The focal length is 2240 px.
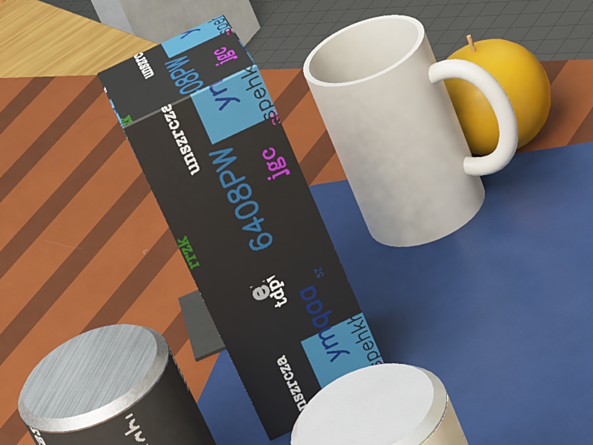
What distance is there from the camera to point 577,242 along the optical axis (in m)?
1.16

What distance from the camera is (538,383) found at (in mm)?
1074

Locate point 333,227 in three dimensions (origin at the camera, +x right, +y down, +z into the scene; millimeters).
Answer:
(21, 3, 1259)

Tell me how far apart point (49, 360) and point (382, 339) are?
0.20 m

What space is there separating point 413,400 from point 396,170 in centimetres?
31.5

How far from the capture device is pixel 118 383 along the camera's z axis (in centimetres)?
99.7

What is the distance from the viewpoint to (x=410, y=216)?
47.34 inches

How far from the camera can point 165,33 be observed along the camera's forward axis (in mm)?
2954

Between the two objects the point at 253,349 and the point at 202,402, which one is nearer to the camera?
the point at 253,349

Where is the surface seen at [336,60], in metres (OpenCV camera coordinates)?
(0.022, -0.088, 1.217)

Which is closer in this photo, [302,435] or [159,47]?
[302,435]

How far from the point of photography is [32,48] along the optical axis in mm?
2190

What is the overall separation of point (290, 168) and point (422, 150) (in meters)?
0.15

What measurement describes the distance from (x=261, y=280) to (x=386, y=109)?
145 millimetres

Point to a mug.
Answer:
(404, 128)

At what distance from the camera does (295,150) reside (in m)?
1.35

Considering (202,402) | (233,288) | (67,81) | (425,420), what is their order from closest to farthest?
(425,420) → (233,288) → (202,402) → (67,81)

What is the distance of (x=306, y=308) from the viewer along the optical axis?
1.08 m
